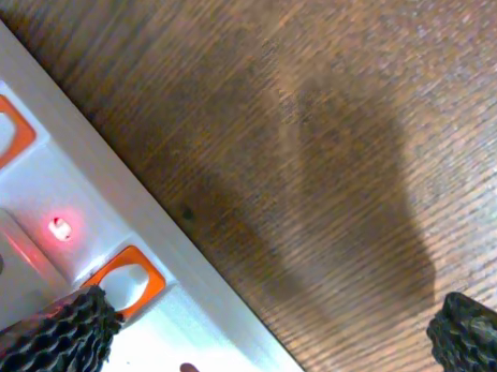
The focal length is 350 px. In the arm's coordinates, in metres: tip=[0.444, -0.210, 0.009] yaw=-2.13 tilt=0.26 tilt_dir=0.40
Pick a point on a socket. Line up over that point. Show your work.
Socket: pixel (10, 191)
Where the gripper would land: (287, 273)
Error right in the picture: about -0.073 m
Error up in the picture: about 0.030 m
Picture right, in the arm's axes = (cos(yaw), sin(yaw)) = (cos(-2.13), sin(-2.13)) = (-0.531, -0.848)
Picture up, in the arm's axes = (-sin(yaw), cos(yaw)) = (0.848, -0.531)
Move = error right * picture right + error up * picture up = -0.073 * (-0.531, -0.848) + 0.030 * (0.848, -0.531) = (0.064, 0.046) m
Goal = tip + move = (0.444, -0.210) + (0.064, 0.046) = (0.508, -0.164) m
Distance to move = sqrt(0.064^2 + 0.046^2) = 0.079 m
Lined up already (within 0.02 m)? 0.079 >= 0.02, so no
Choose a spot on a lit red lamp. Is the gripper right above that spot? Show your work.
Lit red lamp: pixel (62, 227)
Where the gripper would land: (287, 273)
Error right in the picture: about -0.059 m
Error up in the picture: about 0.020 m
Picture right, in the arm's axes = (cos(yaw), sin(yaw)) = (cos(-2.13), sin(-2.13)) = (-0.531, -0.848)
Picture up, in the arm's axes = (-sin(yaw), cos(yaw)) = (0.848, -0.531)
Move = error right * picture right + error up * picture up = -0.059 * (-0.531, -0.848) + 0.020 * (0.848, -0.531) = (0.048, 0.039) m
Goal = tip + move = (0.444, -0.210) + (0.048, 0.039) = (0.492, -0.171) m
Distance to move = sqrt(0.048^2 + 0.039^2) = 0.062 m
Lined up (within 0.02 m)? 0.062 >= 0.02, so no
